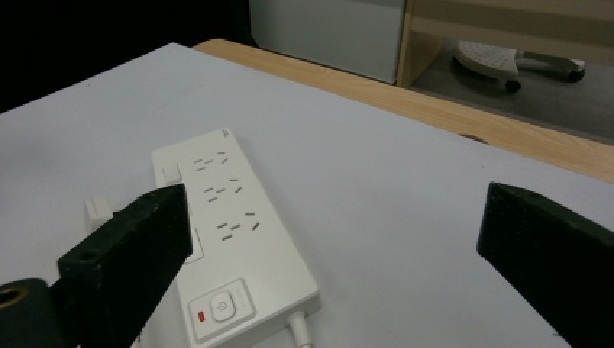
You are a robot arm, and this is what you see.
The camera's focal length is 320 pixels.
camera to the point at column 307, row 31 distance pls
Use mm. 1584 mm.
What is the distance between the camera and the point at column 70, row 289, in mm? 57 mm.
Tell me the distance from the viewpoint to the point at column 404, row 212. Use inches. 10.9 in.
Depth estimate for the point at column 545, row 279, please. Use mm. 74 mm.
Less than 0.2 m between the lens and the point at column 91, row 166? Nope.
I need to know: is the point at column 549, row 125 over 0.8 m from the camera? Yep.
